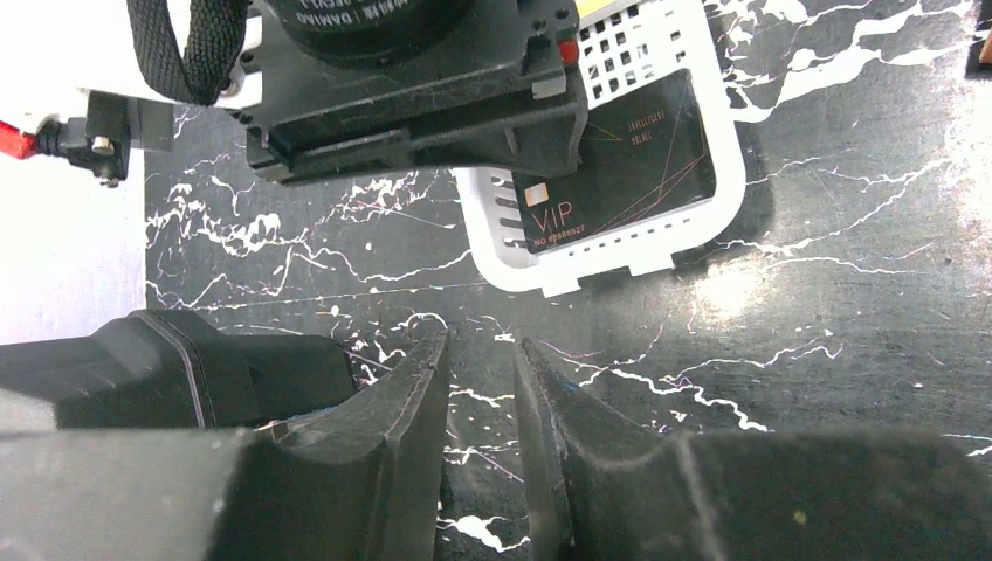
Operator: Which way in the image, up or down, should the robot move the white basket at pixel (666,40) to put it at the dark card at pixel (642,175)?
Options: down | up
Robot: down
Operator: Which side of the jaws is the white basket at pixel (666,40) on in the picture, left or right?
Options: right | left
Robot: right
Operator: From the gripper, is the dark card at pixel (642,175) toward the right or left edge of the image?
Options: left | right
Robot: right
